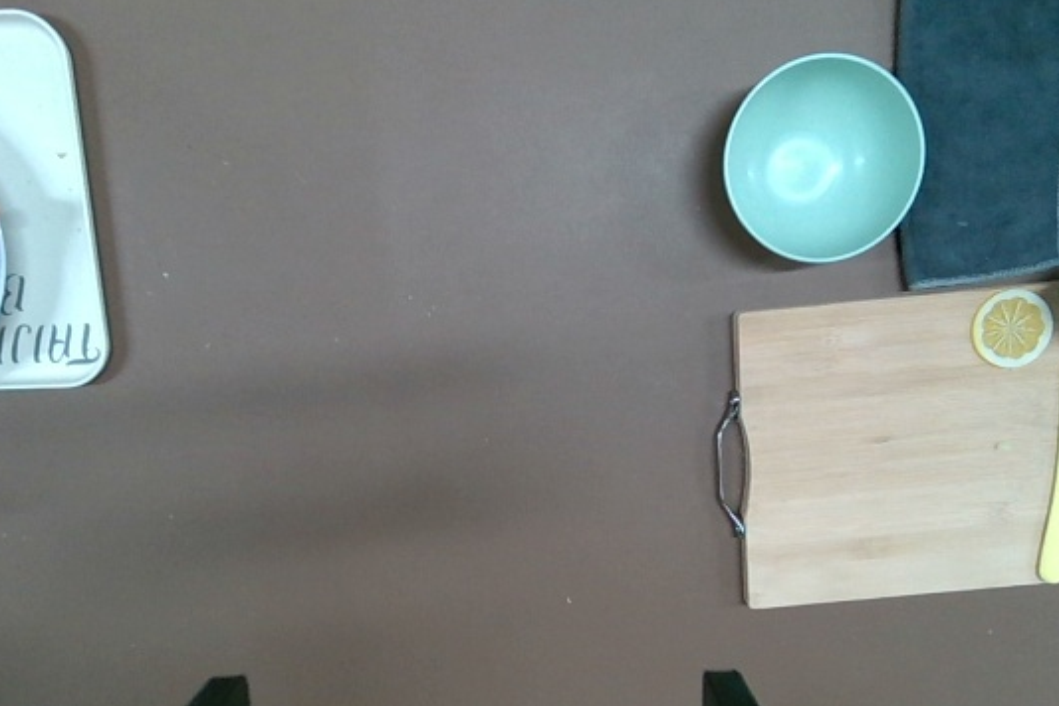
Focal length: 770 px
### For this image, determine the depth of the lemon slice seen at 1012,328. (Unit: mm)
The depth is 560mm.

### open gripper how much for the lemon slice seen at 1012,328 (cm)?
The lemon slice seen at 1012,328: about 5.9cm.

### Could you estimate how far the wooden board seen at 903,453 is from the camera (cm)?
That's 58.0cm.

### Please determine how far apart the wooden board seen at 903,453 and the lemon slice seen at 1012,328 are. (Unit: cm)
Somewhere around 11.9cm.

